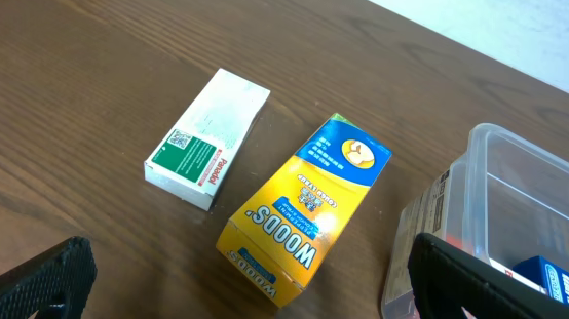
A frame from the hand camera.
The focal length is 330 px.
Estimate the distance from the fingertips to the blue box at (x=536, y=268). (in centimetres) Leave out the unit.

26.0

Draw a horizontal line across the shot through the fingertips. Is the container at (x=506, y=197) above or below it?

above

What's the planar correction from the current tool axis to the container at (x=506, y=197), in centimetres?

right: 18.8, down: 7.1

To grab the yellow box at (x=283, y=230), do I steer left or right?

right

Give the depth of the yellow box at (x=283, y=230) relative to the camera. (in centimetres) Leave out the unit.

19.8

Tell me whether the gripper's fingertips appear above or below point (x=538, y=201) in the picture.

below

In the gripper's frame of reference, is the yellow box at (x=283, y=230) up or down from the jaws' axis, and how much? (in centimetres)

down: 6.5

